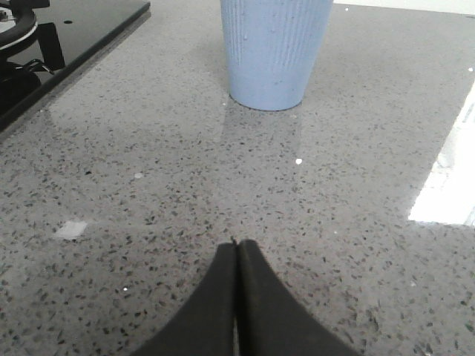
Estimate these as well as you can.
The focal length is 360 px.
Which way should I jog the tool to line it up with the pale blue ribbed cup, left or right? Right
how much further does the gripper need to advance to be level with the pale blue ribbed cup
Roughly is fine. Around 14 centimetres
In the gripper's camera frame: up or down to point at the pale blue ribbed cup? Up
